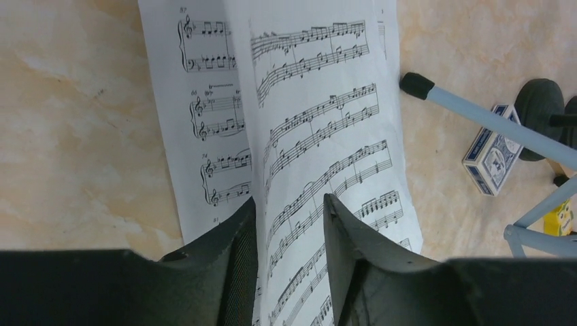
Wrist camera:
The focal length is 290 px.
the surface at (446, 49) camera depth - 0.299 m
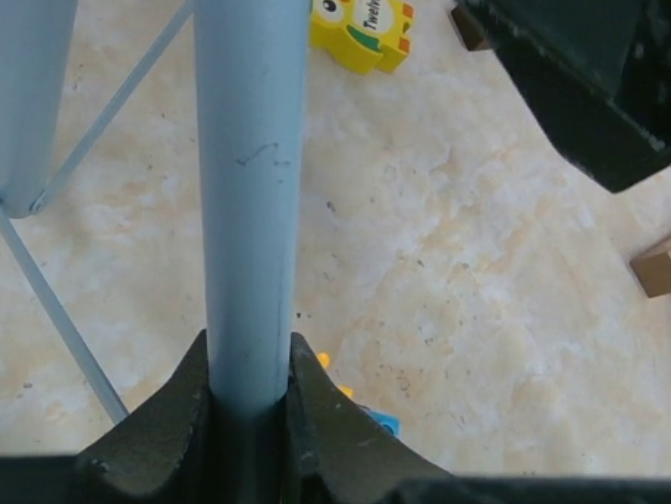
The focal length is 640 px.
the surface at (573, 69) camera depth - 0.150 m
